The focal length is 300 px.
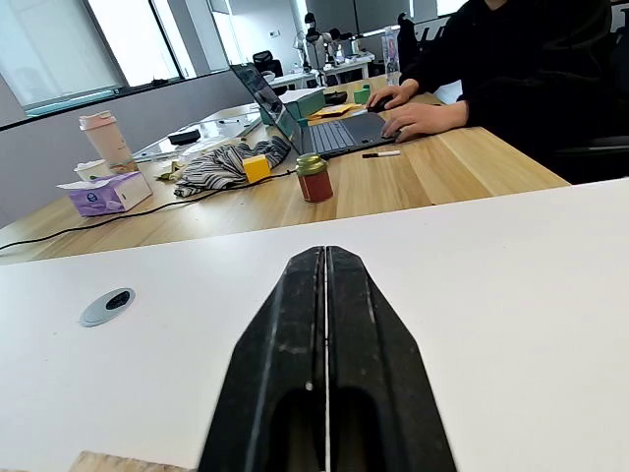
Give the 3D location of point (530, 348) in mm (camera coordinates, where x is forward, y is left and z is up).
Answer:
(213, -149, -73)

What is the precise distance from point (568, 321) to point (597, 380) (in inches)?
1.97

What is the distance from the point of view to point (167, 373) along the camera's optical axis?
0.866 ft

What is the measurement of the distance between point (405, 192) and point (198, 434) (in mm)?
417

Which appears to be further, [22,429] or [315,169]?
[315,169]

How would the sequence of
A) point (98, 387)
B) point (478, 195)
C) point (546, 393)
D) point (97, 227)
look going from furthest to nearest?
point (97, 227) → point (478, 195) → point (98, 387) → point (546, 393)

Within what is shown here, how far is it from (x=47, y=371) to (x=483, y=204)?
1.723ft

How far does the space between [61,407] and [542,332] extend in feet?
1.297

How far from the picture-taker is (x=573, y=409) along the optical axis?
175 millimetres

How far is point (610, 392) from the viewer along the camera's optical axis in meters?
0.177

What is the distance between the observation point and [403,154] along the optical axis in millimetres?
620

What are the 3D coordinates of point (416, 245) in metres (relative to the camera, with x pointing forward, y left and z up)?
(0.346, -0.111, 0.001)

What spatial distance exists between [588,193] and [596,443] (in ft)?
1.052

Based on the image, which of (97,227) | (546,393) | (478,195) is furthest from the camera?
(97,227)

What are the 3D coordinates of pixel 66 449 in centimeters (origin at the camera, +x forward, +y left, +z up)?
(22.0, 19.0, -15.2)

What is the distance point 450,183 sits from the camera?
47.4 cm

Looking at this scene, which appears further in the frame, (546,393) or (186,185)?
(186,185)

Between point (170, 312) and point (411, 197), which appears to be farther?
point (411, 197)

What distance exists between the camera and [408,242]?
355 millimetres

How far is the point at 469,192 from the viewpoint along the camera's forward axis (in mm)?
438

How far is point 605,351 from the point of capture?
199 mm

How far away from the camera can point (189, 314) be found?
12.88 inches
